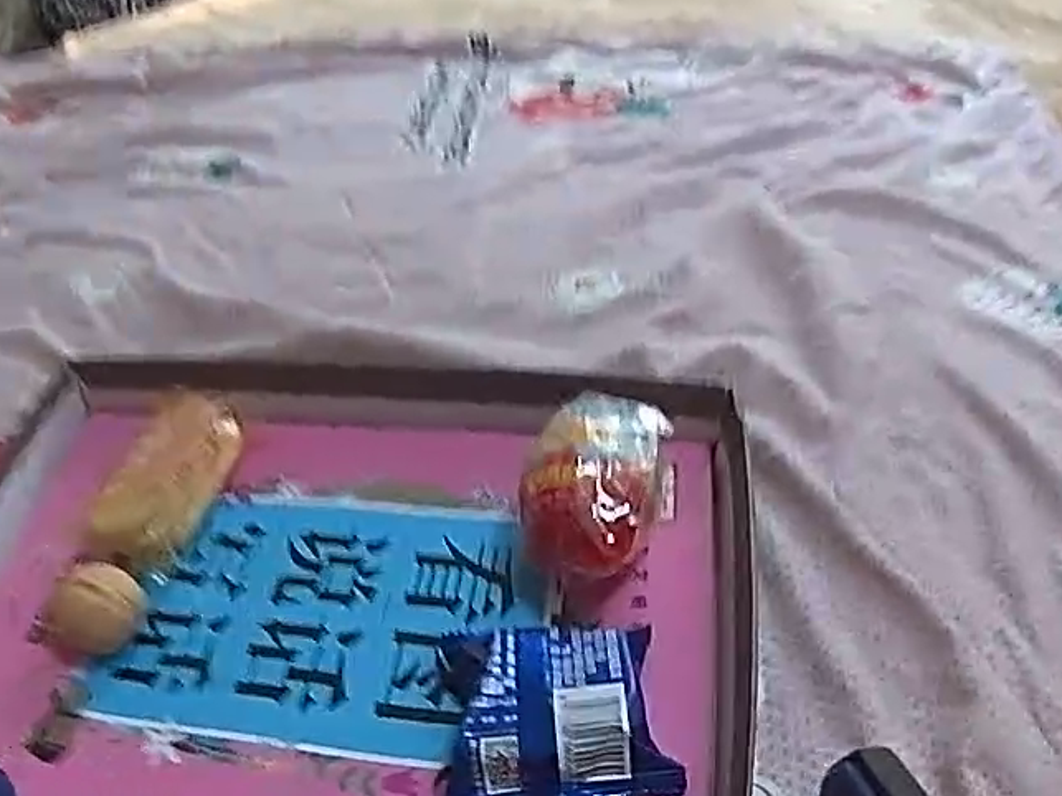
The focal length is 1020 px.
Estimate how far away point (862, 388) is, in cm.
42.7
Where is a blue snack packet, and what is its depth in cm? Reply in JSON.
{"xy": [560, 729], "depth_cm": 29.0}
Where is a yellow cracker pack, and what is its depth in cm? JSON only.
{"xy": [167, 474], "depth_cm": 39.6}
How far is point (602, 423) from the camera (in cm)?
35.7
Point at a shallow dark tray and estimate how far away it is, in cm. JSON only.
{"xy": [742, 626], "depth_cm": 31.9}
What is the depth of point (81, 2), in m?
1.108
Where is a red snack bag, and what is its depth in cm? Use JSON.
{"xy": [597, 486], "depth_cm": 34.0}
